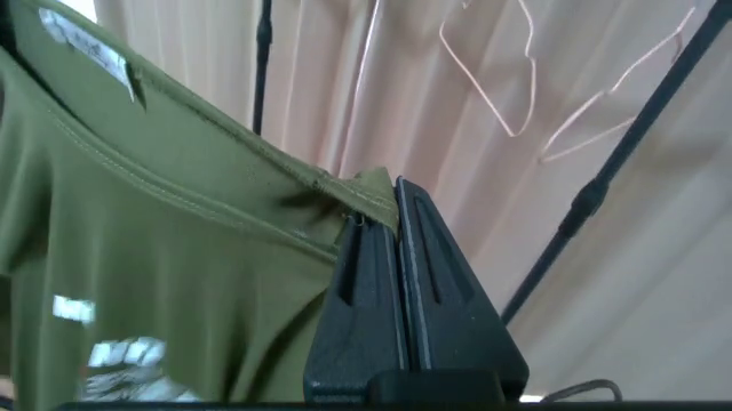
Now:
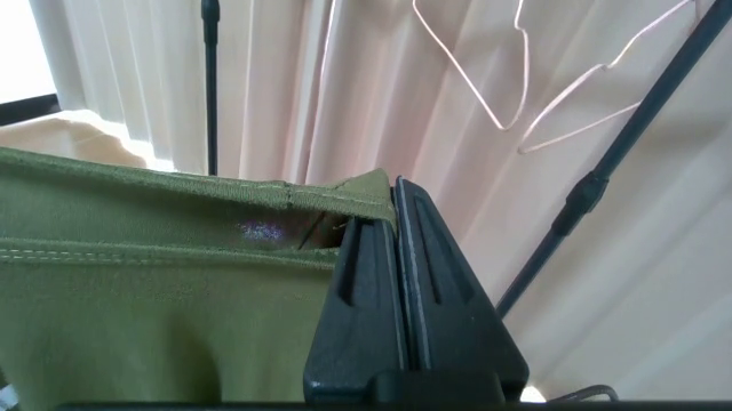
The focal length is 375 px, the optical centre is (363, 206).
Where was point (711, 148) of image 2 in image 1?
[711, 167]
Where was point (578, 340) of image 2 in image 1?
[590, 350]
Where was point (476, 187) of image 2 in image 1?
[494, 199]
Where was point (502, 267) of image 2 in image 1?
[517, 275]
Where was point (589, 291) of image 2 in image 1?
[600, 301]
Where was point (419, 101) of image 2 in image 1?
[443, 118]
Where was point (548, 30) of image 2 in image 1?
[560, 59]
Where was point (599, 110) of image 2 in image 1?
[607, 130]
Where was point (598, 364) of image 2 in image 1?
[610, 375]
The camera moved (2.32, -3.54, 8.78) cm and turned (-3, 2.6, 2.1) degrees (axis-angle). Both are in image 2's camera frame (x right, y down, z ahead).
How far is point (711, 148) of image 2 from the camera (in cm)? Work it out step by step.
In image 1: (711, 167)
Lens distortion: small
Without the rotation = (711, 167) rotated by (3, -2.6, -2.1) degrees = (681, 137)
Shift in x = 681 - 711 = -30 px
Pixels from centre = 681 - 363 = 318 px
Depth = (focal length × move right - pixels from centre × move ahead) / shift = (375 × 2.32 - 318 × 8.78) / (-30) = (870 - 2792.04) / (-30) = -1922.04 / (-30) = 64.1 cm
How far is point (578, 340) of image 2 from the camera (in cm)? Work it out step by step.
In image 1: (590, 350)
Lens distortion: small
Without the rotation = (590, 350) rotated by (3, -2.6, -2.1) degrees = (568, 317)
Shift in y = 317 - 340 = -23 px
Pixels from centre = 317 - 206 = 111 px
Depth = (focal length × move down - pixels from centre × move ahead) / shift = (375 × (-3.54) - 111 × 8.78) / (-23) = (-1327.5 - 974.58) / (-23) = -2302.08 / (-23) = 100.1 cm
